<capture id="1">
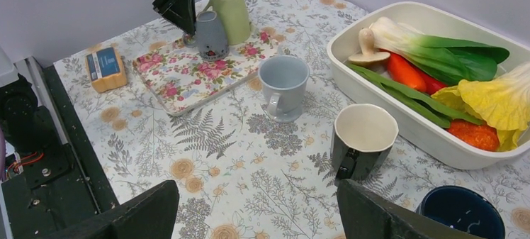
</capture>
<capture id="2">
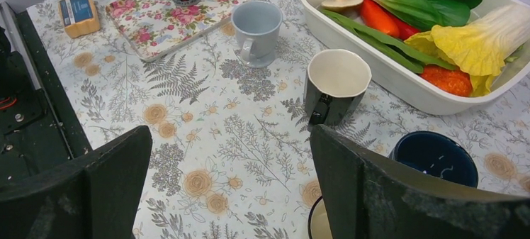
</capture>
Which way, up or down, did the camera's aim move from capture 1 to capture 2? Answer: down
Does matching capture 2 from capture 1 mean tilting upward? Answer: no
